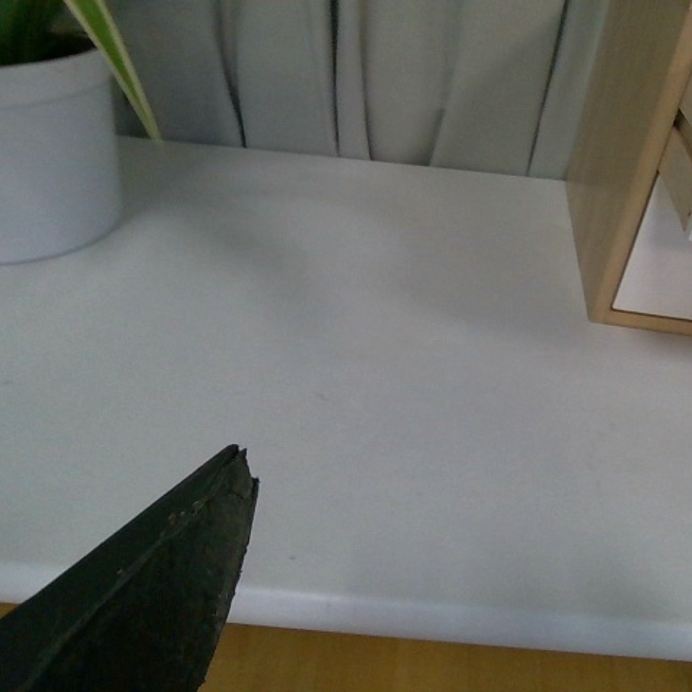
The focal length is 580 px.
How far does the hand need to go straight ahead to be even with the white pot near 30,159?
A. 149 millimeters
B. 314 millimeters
B.

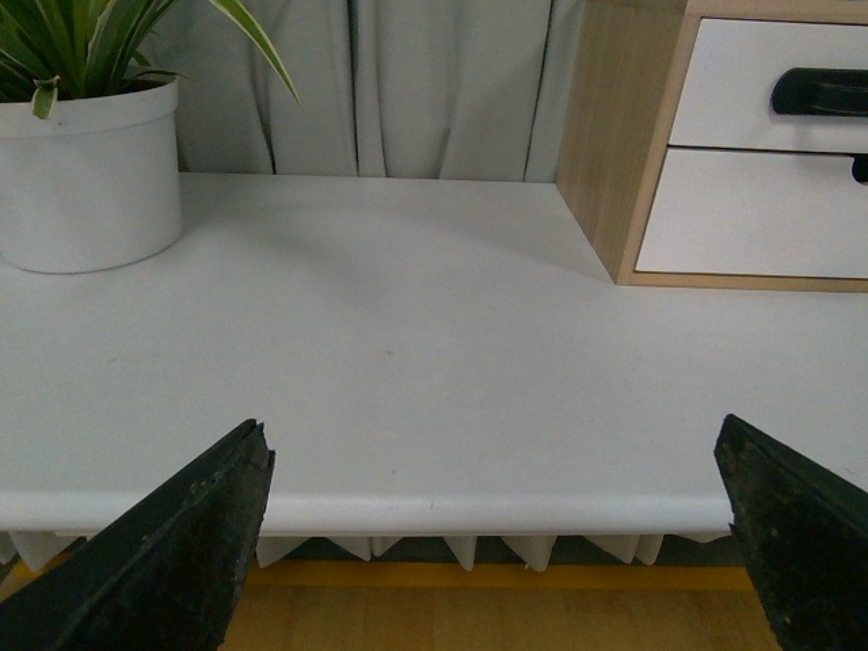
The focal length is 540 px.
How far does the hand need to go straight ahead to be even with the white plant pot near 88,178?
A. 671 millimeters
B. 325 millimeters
B.

